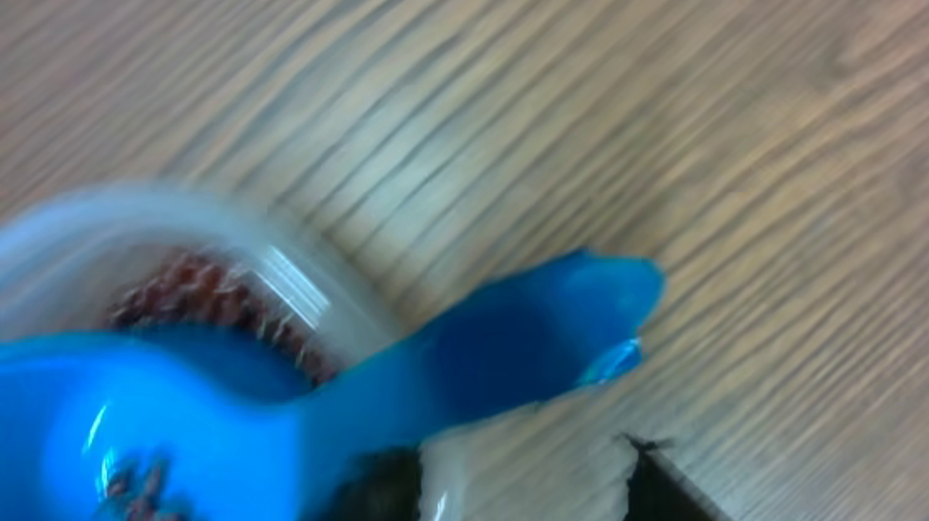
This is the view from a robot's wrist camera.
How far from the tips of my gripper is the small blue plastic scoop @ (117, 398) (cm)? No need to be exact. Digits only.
12
